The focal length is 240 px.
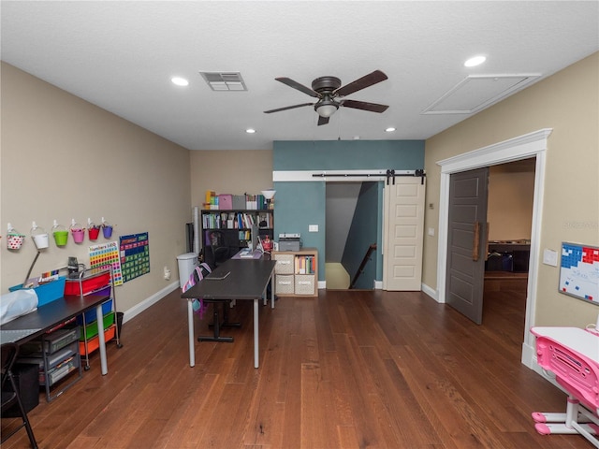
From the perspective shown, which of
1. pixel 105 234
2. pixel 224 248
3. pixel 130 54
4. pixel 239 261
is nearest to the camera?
pixel 130 54

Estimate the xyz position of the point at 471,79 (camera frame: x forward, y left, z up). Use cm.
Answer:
(231, -162, 136)

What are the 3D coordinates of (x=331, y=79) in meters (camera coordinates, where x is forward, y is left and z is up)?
(2.09, -0.28, 1.24)

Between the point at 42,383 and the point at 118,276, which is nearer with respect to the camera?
the point at 42,383

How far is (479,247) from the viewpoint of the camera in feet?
10.6

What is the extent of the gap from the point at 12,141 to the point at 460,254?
5.17 m

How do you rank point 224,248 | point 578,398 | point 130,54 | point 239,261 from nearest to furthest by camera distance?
1. point 578,398
2. point 130,54
3. point 239,261
4. point 224,248

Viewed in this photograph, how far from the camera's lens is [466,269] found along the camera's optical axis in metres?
3.49

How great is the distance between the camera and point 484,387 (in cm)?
214

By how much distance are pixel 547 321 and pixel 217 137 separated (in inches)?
188

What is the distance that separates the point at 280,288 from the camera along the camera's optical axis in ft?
14.2

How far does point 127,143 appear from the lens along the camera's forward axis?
340 cm

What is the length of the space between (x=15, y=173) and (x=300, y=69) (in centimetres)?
259

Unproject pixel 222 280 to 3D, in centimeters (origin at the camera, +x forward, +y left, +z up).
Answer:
(282, 89, -64)

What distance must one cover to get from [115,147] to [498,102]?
4.70 meters

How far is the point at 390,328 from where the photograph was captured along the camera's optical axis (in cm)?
317

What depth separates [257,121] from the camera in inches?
133

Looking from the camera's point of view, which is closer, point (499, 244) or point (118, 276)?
point (118, 276)

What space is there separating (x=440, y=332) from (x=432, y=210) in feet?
6.66

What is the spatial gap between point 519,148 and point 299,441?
3.31 metres

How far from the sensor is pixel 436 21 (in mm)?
1578

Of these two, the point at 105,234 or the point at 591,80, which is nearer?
the point at 591,80

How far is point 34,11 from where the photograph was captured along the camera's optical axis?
149 centimetres
